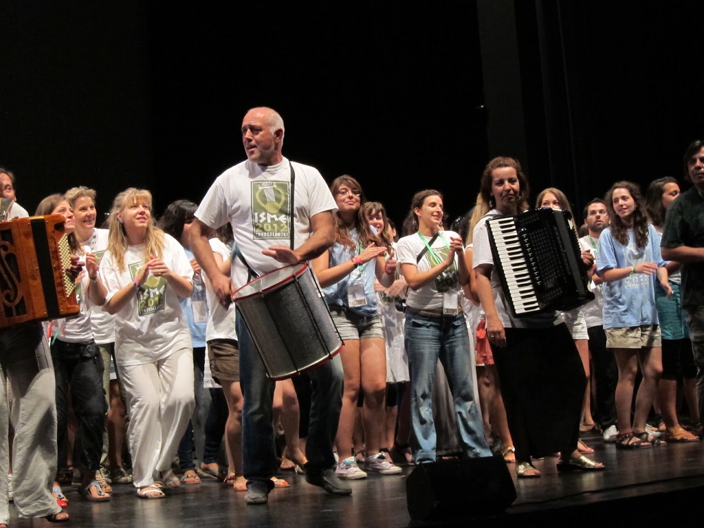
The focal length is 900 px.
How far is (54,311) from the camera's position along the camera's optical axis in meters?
3.72

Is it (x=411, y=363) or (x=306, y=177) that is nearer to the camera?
(x=306, y=177)

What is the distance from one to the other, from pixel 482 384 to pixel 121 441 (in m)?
2.58

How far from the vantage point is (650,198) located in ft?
21.6

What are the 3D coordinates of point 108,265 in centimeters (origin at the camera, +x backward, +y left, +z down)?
(-515, 139, 1)

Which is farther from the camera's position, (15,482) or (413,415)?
(413,415)

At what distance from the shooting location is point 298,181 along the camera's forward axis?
4234 mm

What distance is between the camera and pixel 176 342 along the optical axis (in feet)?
16.4

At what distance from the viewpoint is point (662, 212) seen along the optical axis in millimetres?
6461

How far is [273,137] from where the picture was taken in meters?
4.23

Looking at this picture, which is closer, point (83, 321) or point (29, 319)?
point (29, 319)

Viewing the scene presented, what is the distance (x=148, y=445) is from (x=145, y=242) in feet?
3.75

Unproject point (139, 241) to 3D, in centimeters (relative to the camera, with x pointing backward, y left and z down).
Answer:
(-520, 122, -13)

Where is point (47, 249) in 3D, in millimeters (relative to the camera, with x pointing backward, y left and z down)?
(-3742, 1261, -60)

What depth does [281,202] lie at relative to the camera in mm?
4195

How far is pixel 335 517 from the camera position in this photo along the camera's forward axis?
3506mm

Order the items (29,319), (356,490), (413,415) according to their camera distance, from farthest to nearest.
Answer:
(413,415) → (356,490) → (29,319)

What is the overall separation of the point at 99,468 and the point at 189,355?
1093 mm

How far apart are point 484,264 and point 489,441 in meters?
2.55

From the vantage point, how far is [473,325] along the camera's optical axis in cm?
651

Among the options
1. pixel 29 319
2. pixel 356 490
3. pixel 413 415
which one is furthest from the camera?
pixel 413 415

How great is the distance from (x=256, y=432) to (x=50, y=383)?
0.91 m

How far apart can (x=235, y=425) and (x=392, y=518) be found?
199 cm
